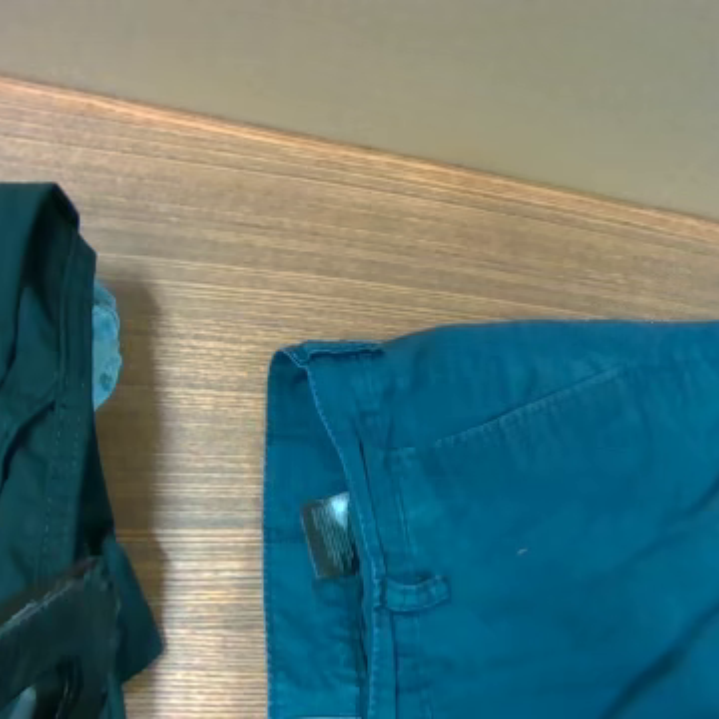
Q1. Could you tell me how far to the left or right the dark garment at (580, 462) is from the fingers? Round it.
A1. 0.08 metres right.

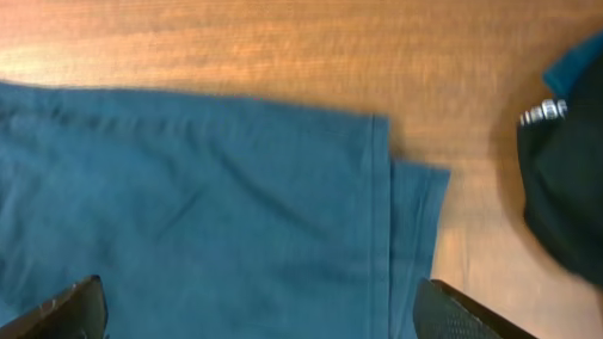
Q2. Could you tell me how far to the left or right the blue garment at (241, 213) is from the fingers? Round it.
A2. 0.02 metres left.

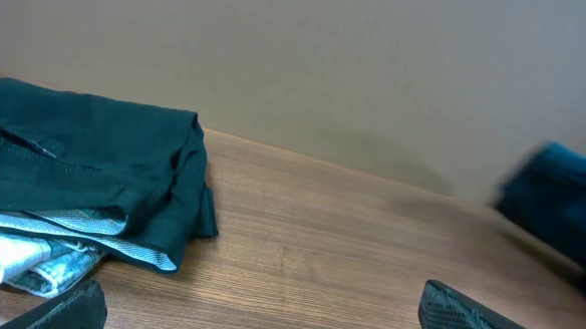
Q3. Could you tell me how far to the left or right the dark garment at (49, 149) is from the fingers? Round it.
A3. 0.20 metres left.

